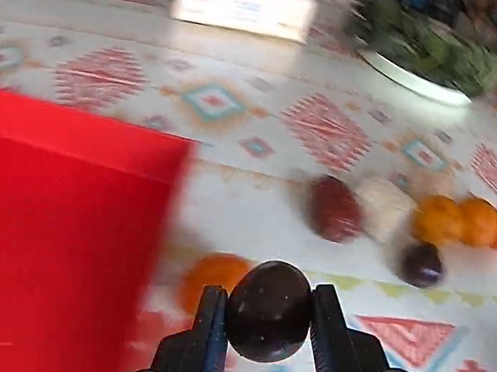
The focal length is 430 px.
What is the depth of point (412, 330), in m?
0.222
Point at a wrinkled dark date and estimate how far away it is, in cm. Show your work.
Location: (335, 210)
Endpoints: (321, 178), (346, 241)
Span in pixels = √((346 − 321)² + (241 − 178)²) = 68 px
Real span ≈ 4.1 cm
Depth = focal length × real span ÷ span in pixels = 430 × 4.1 ÷ 68 = 25.9 cm
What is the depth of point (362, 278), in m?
0.241
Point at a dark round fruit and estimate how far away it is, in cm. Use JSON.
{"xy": [269, 312], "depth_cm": 10.9}
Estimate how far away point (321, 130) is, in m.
0.340
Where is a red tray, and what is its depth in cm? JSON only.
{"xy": [26, 210], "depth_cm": 20.3}
